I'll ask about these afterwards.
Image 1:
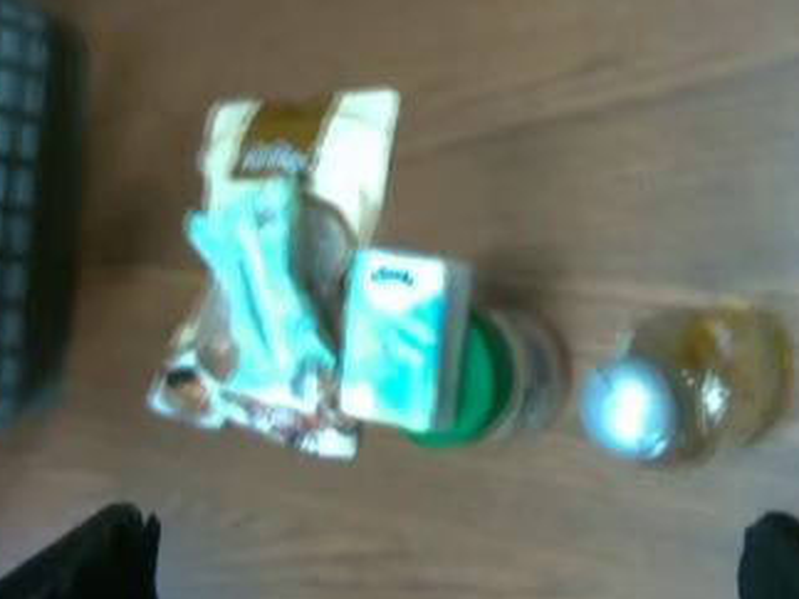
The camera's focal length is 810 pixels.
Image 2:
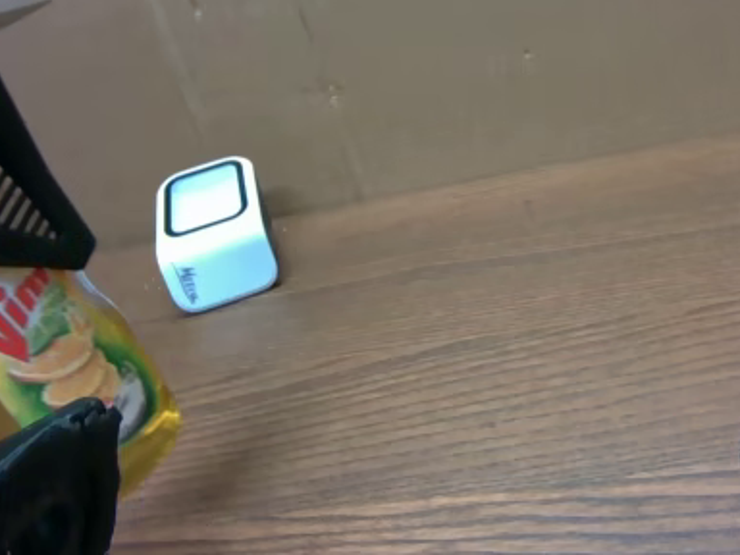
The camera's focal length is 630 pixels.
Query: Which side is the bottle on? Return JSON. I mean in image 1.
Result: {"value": "right"}
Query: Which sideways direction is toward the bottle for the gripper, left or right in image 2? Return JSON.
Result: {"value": "left"}
